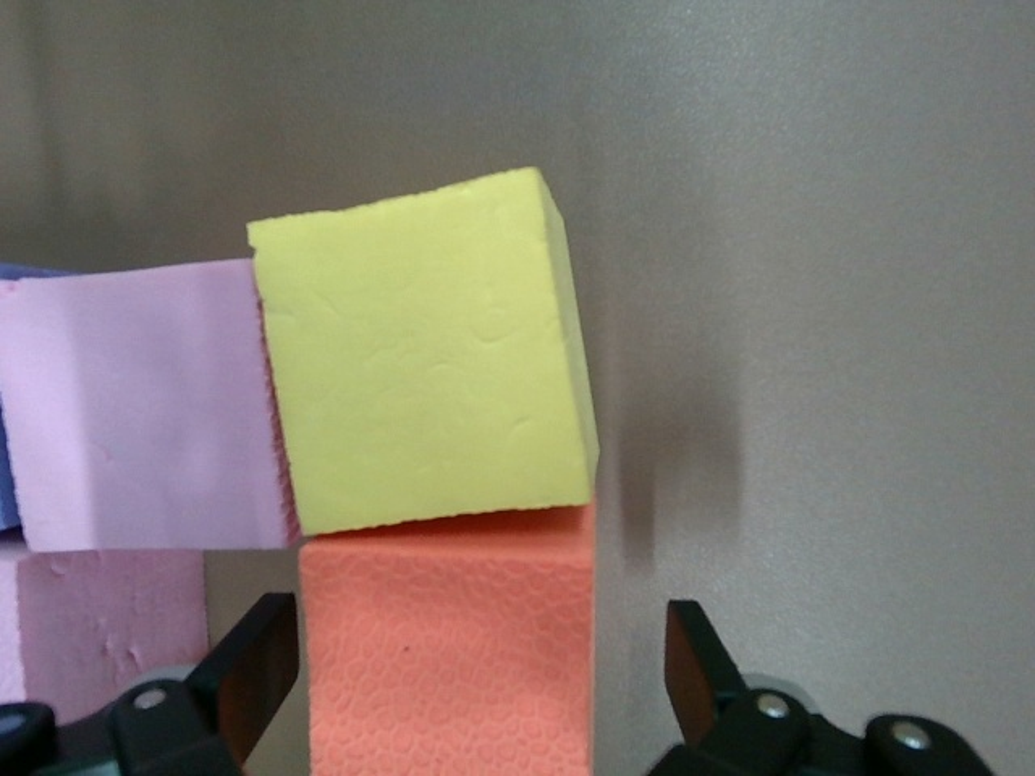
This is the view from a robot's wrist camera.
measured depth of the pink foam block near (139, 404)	0.127 meters
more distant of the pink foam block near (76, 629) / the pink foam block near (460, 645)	The pink foam block near (76, 629)
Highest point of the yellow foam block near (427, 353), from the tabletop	0.060 meters
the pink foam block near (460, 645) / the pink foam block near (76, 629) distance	0.100 meters
